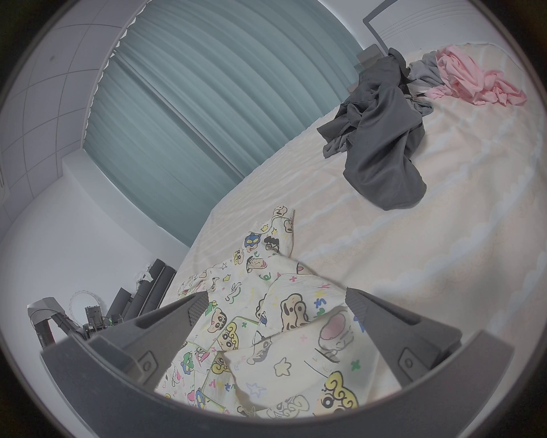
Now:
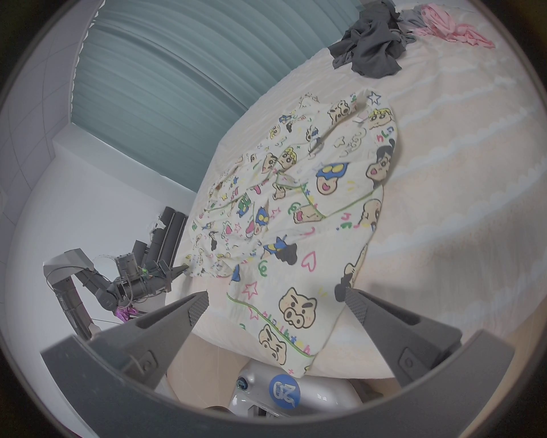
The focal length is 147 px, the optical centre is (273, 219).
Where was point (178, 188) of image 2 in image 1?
[172, 241]
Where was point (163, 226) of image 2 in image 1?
[150, 279]
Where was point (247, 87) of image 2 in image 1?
[244, 154]
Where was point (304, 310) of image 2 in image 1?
out of view
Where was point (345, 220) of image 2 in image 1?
out of view
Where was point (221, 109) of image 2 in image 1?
[219, 174]
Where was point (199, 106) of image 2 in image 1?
[198, 167]
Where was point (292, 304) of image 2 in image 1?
out of view
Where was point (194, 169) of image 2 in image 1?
[190, 226]
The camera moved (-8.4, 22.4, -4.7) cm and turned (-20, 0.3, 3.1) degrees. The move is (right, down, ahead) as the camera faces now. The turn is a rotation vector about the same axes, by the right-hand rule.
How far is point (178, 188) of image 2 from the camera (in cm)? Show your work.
Same point in image 1: (172, 241)
Lens distortion: too large to triangulate
Estimated depth ≈ 219.3 cm
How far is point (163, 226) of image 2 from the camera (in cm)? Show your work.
Same point in image 1: (150, 279)
Lens distortion: too large to triangulate
Estimated depth ≈ 183.1 cm
